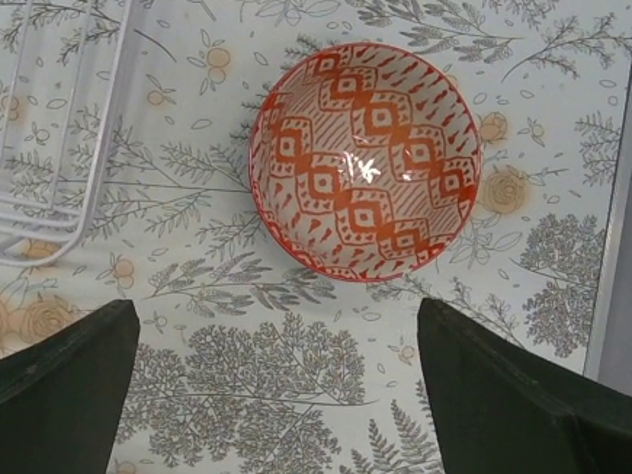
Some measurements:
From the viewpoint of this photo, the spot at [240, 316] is thirty-three centimetres away.
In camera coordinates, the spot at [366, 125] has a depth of thirty-three centimetres.
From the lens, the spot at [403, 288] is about thirty-five centimetres away.
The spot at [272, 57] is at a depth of thirty-three centimetres.
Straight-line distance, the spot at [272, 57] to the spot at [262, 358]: seventeen centimetres.
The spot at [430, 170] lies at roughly thirty-two centimetres from the camera.
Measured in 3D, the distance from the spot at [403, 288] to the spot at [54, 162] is twenty-one centimetres.
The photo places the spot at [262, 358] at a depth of thirty-three centimetres.
